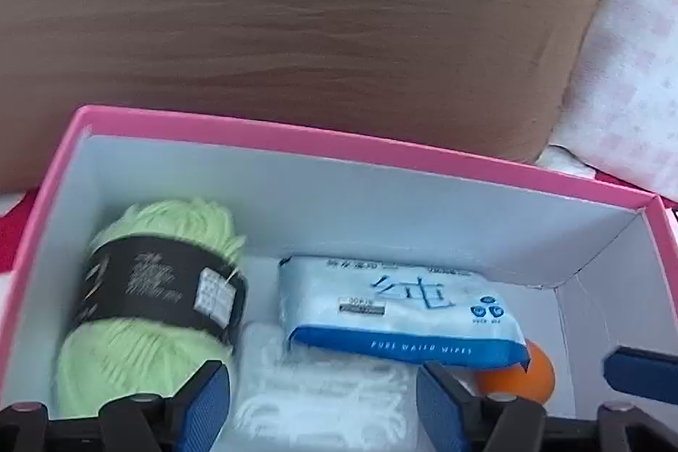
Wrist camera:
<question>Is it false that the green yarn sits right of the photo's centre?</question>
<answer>yes</answer>
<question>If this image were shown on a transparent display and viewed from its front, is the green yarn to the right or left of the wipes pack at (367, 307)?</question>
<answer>left</answer>
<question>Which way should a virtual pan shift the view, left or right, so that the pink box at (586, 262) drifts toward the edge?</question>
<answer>left</answer>
